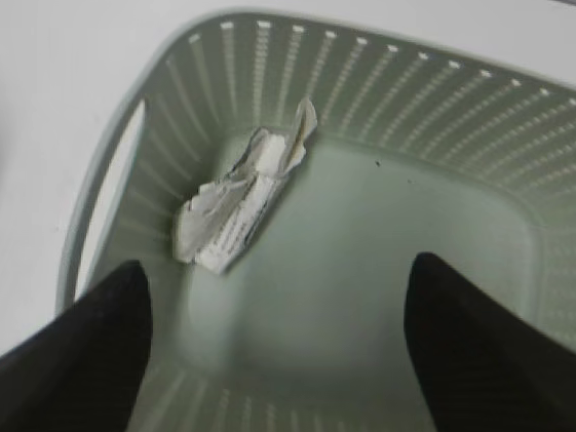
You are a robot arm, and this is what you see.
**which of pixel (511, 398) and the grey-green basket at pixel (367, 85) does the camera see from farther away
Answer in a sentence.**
In this photo, of pixel (511, 398) and the grey-green basket at pixel (367, 85), the more distant one is the grey-green basket at pixel (367, 85).

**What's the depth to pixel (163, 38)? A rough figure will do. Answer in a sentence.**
The distance from the camera to pixel (163, 38) is 24 cm.

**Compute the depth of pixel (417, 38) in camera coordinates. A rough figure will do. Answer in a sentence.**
Along the camera's viewing axis, pixel (417, 38) is 26 cm out.

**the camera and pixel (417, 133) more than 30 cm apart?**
nope

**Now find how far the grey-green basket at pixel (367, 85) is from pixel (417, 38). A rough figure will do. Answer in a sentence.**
From pixel (417, 38) to the grey-green basket at pixel (367, 85) it is 9 cm.

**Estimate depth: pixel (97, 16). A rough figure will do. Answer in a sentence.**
The camera is separated from pixel (97, 16) by 24 cm.

